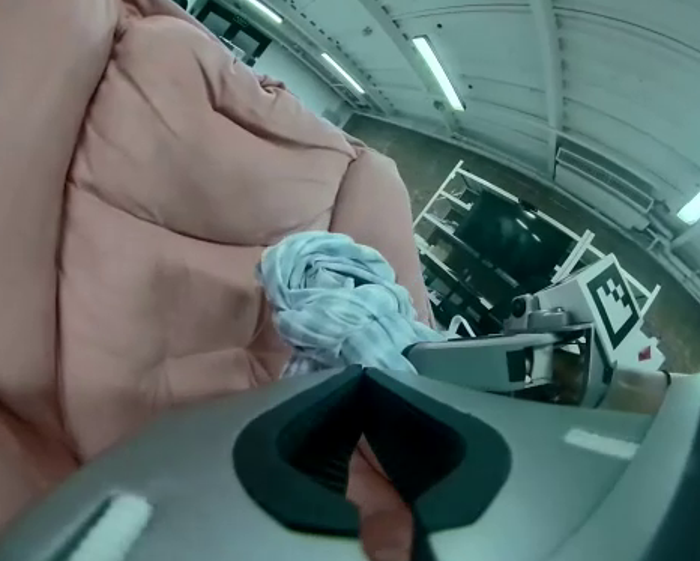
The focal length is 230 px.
distance camera the surface at 379,107
Answer in metres. A rough figure will do.
Approx. 4.1 m.
Please compute the straight-line distance between the cloth at 328,297 and the surface at 470,133. Answer in metres. A rough figure will do.
Approx. 4.7 m.
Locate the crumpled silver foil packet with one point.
Not in view.
